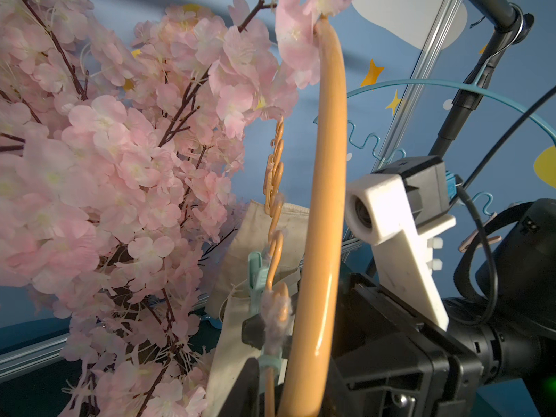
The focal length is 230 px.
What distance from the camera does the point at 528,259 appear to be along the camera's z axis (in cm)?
13.5

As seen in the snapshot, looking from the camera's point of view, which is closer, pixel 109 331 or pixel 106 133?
pixel 106 133

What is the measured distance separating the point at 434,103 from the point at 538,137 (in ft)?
0.789

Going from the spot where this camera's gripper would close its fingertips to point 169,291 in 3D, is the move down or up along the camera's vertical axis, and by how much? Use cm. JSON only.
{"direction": "down", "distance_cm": 4.1}

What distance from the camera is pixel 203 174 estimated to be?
0.325 meters

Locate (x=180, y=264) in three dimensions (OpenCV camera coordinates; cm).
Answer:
(-12.3, 6.8, 30.0)

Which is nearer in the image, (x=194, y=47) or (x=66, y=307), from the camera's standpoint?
(x=194, y=47)

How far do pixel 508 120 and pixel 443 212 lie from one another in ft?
2.101

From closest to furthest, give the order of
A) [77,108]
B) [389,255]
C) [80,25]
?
1. [389,255]
2. [77,108]
3. [80,25]

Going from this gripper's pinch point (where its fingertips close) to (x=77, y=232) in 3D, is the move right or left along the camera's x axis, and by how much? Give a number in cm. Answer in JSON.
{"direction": "left", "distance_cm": 13.3}

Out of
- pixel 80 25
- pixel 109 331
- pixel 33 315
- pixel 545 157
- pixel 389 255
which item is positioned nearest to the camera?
pixel 389 255

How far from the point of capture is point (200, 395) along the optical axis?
203mm

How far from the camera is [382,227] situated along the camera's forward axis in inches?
4.30

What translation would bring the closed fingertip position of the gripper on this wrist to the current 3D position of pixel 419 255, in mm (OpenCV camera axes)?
(66, -35, 21)

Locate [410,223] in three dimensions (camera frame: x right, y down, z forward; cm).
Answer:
(6.5, 0.7, 11.1)

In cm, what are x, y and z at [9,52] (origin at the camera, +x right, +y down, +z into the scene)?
(-24.5, -13.4, 23.7)

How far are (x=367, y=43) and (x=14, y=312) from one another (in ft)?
2.734

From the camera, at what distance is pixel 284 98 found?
0.191m

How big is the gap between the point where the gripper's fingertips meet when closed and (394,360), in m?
0.055

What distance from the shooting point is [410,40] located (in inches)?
23.34

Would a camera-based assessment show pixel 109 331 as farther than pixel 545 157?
No

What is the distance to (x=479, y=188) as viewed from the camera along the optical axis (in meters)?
0.589

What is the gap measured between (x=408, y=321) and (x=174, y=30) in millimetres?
364

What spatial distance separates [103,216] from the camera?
0.647 feet

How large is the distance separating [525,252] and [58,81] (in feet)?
1.369

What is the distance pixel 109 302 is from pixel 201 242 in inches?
4.64

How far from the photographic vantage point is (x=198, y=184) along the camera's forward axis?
318mm
